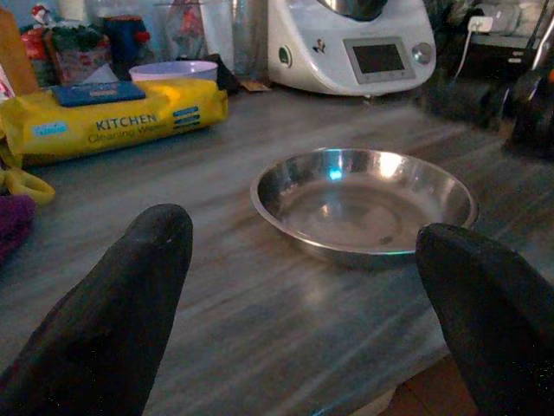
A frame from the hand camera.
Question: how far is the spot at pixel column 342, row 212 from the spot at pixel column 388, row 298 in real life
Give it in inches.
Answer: 3.5 inches

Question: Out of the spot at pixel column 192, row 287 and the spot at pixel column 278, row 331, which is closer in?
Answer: The spot at pixel column 278, row 331

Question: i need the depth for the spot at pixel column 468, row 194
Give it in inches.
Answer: 9.4 inches

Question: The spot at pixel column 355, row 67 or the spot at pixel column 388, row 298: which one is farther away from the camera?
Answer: The spot at pixel column 355, row 67

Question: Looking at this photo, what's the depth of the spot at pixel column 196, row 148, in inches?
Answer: 15.5 inches

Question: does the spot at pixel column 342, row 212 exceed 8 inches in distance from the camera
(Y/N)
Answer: Y

